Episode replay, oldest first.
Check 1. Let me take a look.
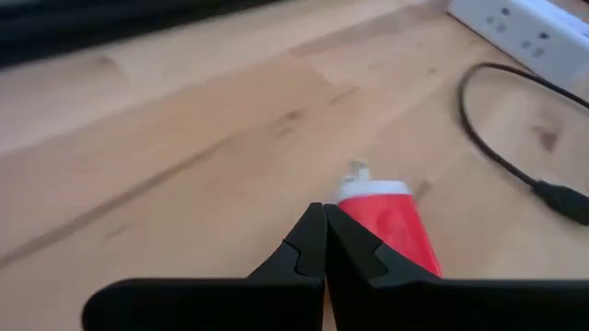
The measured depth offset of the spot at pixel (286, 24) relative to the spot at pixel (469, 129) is 3 centimeters.
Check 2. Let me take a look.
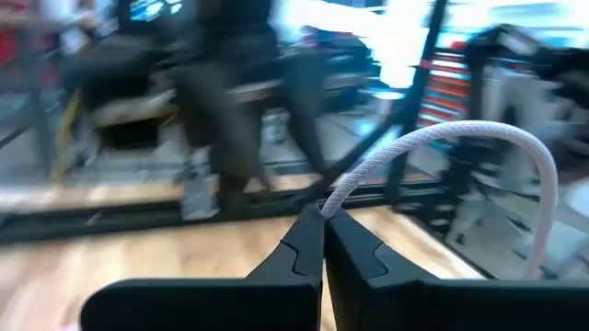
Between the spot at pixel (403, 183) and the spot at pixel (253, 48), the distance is 56 centimeters.
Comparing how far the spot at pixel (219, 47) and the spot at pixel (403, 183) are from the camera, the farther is the spot at pixel (403, 183).
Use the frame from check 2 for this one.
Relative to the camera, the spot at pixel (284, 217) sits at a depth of 57 centimeters.
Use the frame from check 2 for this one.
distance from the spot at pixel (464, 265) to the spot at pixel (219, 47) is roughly 52 centimeters
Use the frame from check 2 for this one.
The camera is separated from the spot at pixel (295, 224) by 9 centimeters.
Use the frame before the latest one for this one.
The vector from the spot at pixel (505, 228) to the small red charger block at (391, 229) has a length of 9 centimeters.
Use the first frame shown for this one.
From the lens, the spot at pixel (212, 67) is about 18 centimeters away.
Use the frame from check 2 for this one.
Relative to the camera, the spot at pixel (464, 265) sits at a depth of 50 centimeters.
